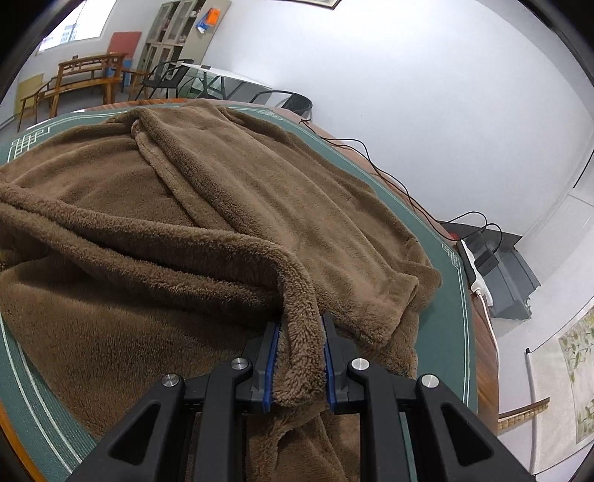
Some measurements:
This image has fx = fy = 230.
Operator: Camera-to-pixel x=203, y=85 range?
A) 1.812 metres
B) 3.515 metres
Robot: A
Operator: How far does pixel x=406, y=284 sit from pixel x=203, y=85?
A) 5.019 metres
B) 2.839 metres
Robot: B
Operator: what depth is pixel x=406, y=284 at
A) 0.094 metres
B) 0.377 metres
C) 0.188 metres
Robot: C
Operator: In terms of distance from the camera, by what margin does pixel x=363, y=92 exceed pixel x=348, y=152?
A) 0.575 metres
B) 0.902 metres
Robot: B
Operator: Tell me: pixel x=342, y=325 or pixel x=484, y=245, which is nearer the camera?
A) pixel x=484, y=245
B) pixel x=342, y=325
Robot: B
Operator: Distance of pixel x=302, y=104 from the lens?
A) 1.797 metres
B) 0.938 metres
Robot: A
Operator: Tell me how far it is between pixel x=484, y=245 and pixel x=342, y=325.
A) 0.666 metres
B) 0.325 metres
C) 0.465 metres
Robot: A
